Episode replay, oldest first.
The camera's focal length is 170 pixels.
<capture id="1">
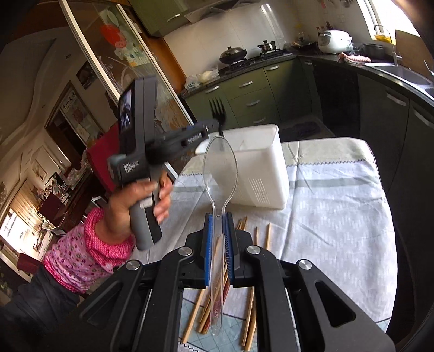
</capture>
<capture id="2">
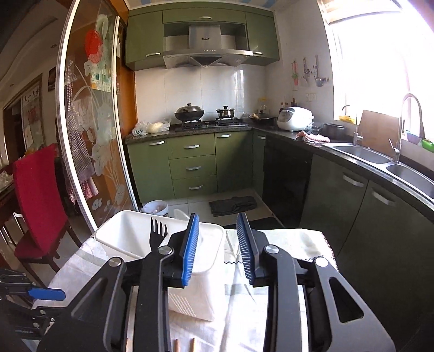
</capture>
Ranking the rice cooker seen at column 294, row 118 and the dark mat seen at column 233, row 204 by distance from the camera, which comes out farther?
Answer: dark mat
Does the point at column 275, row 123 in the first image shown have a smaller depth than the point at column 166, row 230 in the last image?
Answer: No
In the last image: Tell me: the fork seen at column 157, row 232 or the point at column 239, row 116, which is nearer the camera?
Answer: fork seen at column 157, row 232
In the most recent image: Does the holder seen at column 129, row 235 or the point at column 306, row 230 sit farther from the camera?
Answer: point at column 306, row 230
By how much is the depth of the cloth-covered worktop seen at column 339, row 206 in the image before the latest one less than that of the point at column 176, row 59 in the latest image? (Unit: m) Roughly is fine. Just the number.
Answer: 1.2
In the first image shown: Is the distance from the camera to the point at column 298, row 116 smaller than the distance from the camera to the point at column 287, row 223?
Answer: No
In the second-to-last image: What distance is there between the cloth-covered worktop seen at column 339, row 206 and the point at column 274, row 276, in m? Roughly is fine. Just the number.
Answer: 0.3
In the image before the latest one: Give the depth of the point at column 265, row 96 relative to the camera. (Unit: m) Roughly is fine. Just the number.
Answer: 1.5
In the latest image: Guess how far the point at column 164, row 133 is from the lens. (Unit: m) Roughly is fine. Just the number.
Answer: 1.6
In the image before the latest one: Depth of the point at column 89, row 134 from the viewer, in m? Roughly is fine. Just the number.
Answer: 2.6
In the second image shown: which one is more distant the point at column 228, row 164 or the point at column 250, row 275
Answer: point at column 228, row 164
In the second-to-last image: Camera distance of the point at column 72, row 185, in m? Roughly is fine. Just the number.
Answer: 1.3
